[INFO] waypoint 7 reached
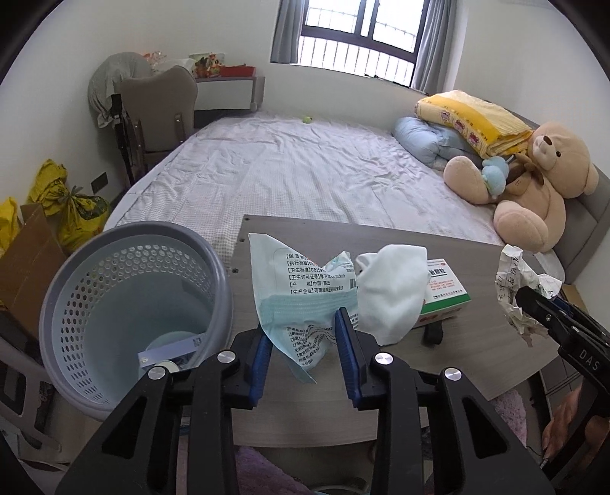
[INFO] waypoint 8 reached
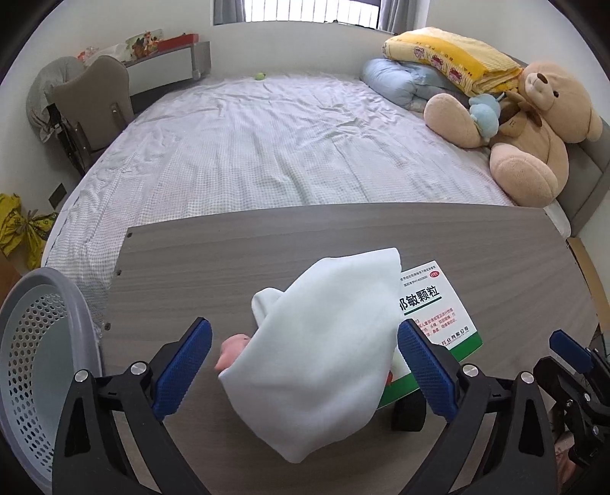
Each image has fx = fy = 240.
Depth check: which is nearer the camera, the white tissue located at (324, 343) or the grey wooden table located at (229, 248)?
the white tissue
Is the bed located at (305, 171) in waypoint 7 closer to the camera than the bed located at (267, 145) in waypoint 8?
no
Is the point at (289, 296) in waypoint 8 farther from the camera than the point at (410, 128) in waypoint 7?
no
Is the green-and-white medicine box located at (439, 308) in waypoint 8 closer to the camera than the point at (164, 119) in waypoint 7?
yes
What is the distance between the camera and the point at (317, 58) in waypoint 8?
113.3 cm
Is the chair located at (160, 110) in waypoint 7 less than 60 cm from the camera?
no
